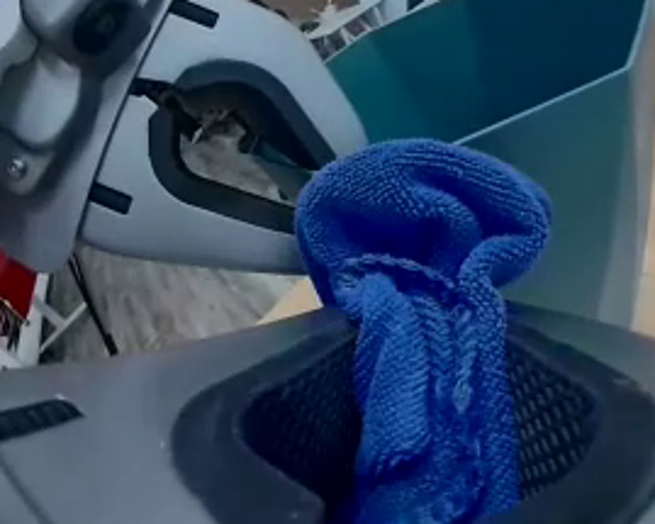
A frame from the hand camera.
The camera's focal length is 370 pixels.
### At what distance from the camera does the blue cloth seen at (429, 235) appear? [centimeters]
Approximately 9.8 centimetres.

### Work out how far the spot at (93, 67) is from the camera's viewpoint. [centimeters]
Approximately 11.0 centimetres.

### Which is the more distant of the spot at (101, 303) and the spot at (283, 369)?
The spot at (101, 303).

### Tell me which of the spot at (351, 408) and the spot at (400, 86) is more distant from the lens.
The spot at (400, 86).

